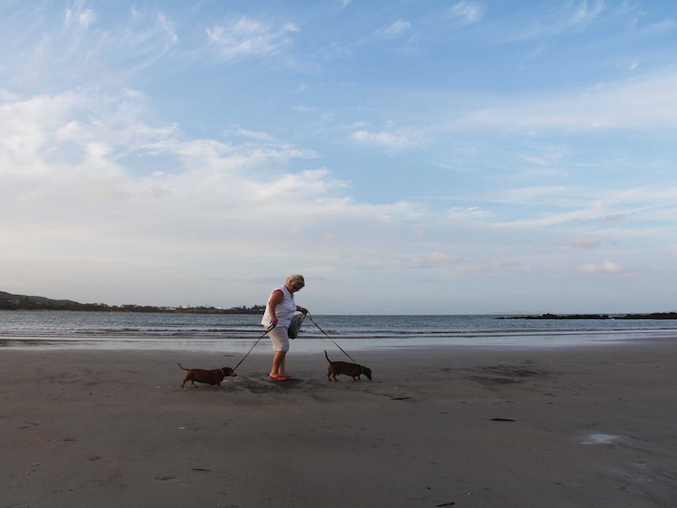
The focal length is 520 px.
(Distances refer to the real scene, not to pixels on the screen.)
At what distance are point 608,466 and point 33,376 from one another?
7725 mm

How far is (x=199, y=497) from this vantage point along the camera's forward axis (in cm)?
321

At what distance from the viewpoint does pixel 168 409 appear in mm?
5760

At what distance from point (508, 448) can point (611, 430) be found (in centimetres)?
145

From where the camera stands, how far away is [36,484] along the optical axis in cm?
333

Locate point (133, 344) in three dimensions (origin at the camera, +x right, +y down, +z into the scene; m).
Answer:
(-6.61, 2.94, 16.57)

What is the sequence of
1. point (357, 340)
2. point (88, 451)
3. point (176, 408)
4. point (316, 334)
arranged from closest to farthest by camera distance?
point (88, 451) < point (176, 408) < point (357, 340) < point (316, 334)

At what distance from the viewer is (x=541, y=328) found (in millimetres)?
43236

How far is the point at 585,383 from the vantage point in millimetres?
8378

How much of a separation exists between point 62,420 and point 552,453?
4.56 m

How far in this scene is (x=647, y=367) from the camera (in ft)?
35.2

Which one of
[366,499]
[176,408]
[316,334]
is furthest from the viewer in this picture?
[316,334]

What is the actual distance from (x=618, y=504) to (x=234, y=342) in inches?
674

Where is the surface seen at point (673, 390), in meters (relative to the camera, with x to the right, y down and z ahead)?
(4.94, 2.01, 7.82)

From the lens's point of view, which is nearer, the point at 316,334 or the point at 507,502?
the point at 507,502

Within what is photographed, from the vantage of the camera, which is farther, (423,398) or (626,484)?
(423,398)

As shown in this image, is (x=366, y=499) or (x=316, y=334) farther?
(x=316, y=334)

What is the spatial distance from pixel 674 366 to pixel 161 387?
10.3 m

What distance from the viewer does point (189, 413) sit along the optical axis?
555 centimetres

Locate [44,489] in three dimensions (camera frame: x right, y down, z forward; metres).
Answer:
(-1.87, 1.50, 3.24)

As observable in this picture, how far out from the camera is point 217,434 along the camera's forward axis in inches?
186

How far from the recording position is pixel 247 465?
12.6 feet

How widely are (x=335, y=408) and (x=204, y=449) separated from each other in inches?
82.4
